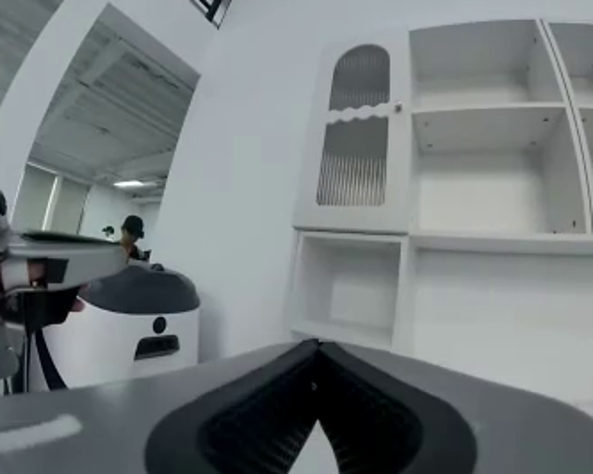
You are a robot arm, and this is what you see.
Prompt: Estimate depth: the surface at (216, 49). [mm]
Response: 1597 millimeters

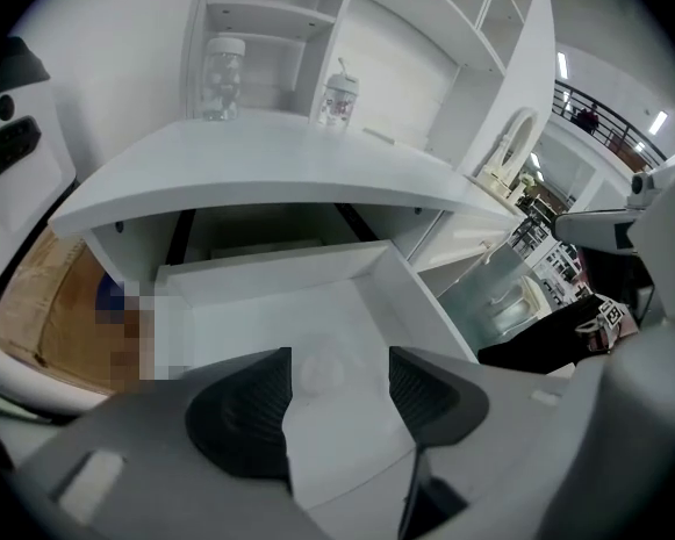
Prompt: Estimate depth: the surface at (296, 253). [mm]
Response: 228 millimeters

